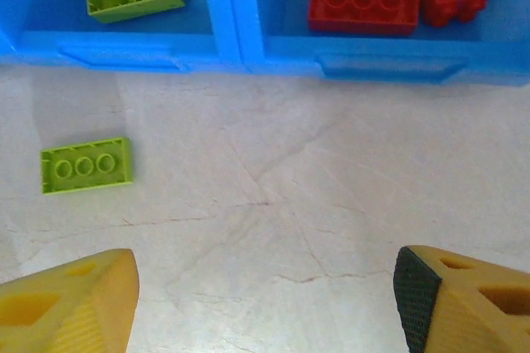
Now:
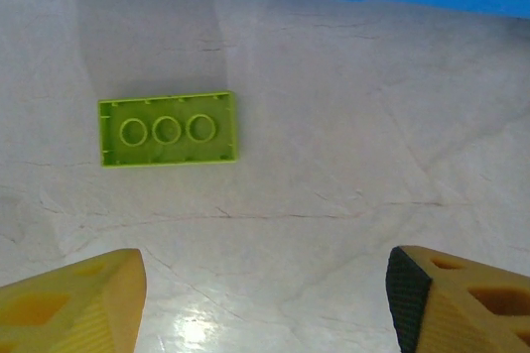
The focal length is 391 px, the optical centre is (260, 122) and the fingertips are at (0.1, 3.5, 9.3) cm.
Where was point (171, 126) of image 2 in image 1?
[88, 163]
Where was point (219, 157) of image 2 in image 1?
[117, 180]
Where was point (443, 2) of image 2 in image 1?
[235, 71]
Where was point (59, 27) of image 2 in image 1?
[20, 104]
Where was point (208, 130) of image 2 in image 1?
[110, 164]
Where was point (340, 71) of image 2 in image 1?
[198, 119]
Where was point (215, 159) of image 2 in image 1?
[114, 182]
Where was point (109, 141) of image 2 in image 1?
[48, 176]
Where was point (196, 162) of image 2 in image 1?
[102, 185]
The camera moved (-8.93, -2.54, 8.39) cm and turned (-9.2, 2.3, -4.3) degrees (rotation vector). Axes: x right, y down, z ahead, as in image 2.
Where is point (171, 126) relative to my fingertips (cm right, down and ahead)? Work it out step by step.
Same point in image 1: (88, 163)
Lens distortion: small
With the camera's turn undone = (88, 163) rotated by (9.2, -2.3, 4.3) degrees = (69, 86)
Shift in x = 69 - 171 = -102 px
Pixels from centre = 69 - 260 = -191 px
Depth = (focal length * move right - pixels from centre * move ahead) / shift = (391 * (-8.93) - (-191) * 8.39) / (-102) = (-3491.63 - (-1602.49)) / (-102) = -1889.14 / (-102) = 18.5 cm
Right of the camera = (x - centre x) * depth / focal length = (171 - 260) * 18.5 / 391 = -4.2 cm
Down from the camera = (y - centre y) * depth / focal length = (126 - 122) * 18.5 / 391 = 0.2 cm
Offset = (right, down, depth) - fingertips = (-4.2, 0.2, 18.5) - (0.1, 3.5, 9.3) = (-4.3, -3.3, 9.2) cm
If I closed now, would that point be between the fingertips? no
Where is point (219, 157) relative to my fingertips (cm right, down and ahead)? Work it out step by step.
Same point in image 1: (117, 180)
Lens distortion: small
With the camera's turn undone = (117, 180) rotated by (9.2, -2.3, 4.3) degrees = (99, 106)
Shift in x = 99 - 219 = -120 px
Pixels from centre = 99 - 260 = -161 px
Depth = (focal length * move right - pixels from centre * move ahead) / shift = (391 * (-8.93) - (-161) * 8.39) / (-120) = (-3491.63 - (-1350.79)) / (-120) = -2140.84 / (-120) = 17.8 cm
Right of the camera = (x - centre x) * depth / focal length = (219 - 260) * 17.8 / 391 = -1.9 cm
Down from the camera = (y - centre y) * depth / focal length = (157 - 122) * 17.8 / 391 = 1.6 cm
Offset = (right, down, depth) - fingertips = (-1.9, 1.6, 17.8) - (0.1, 3.5, 9.3) = (-2.0, -1.9, 8.5) cm
If I closed now, would that point be between the fingertips? no
